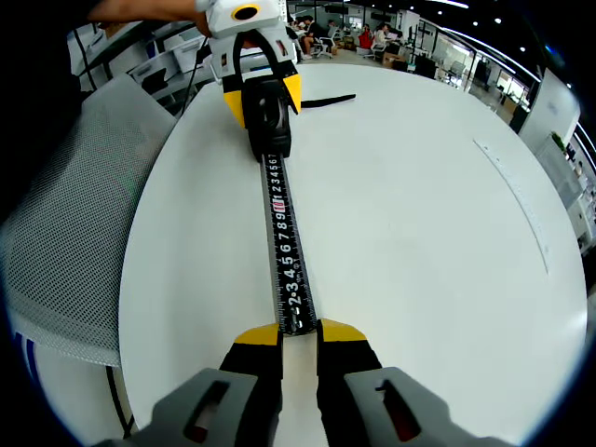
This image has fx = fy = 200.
The tape measure is roughly 22 mm across.
